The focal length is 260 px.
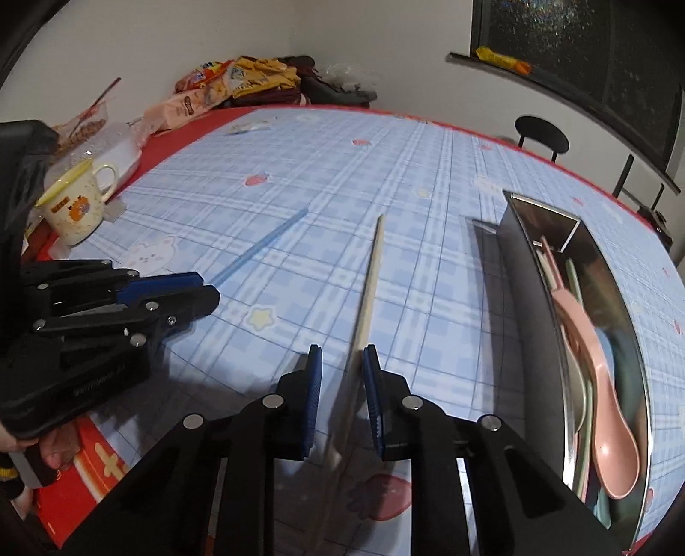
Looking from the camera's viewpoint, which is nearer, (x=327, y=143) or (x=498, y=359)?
(x=498, y=359)

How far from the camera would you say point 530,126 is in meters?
0.692

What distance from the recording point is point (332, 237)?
7.70 inches

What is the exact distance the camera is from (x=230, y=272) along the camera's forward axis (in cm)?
17.4

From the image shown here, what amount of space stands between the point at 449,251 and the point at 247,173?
0.764ft

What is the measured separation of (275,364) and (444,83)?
1.253 metres

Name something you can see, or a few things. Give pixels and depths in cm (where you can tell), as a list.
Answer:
- blue chopstick (265, 243): 19.3 cm
- long steel tray (513, 279): 16.1 cm
- beige chopstick (372, 273): 17.2 cm
- cream mug (77, 205)
- pink spoon (594, 364)
- black chair (542, 132): 66.7 cm

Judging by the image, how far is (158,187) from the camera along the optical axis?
27.2 cm

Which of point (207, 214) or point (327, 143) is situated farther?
point (327, 143)

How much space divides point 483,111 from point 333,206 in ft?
3.739

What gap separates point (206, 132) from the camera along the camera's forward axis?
415 mm

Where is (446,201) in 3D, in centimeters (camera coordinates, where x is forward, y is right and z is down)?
(23.2, 10.3, -8.1)

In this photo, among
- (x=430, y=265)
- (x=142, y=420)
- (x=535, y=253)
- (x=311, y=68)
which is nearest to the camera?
(x=142, y=420)

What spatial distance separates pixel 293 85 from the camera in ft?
2.166

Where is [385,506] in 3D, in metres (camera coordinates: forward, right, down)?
(0.086, 0.020, 0.099)

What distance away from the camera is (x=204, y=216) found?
0.722 ft

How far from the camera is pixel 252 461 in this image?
0.163ft

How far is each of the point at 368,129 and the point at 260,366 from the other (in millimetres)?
388
